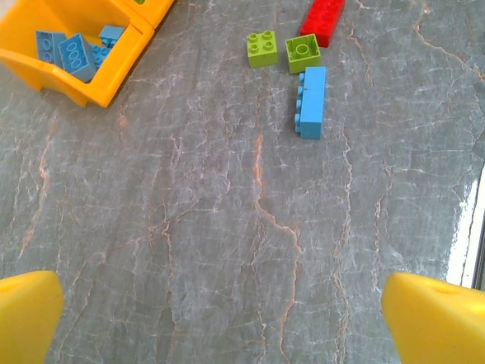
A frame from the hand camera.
Q1. Give me the side offset to the blue lego at 312,93, measured from the fingertips. Tell me briefly.
A1. Approximately 84 mm right.

Q2. How much do I need to move up or down, in my own frame, to center the gripper on the red lego at 324,13? Answer in a sentence.
A2. That's 69 mm up, gripper frame.

Q3. how much to nudge the hand left or right for the red lego at 324,13
Tell me briefly.
A3. About 111 mm right.

Q4. How far does the hand have to reach forward to get level with the red lego at 324,13? Tell me briefly.
A4. Close to 322 mm.

Q5. Along the gripper's pointing direction, would the blue lego at 312,93 lie beyond a 500 mm advance?
A5. nope

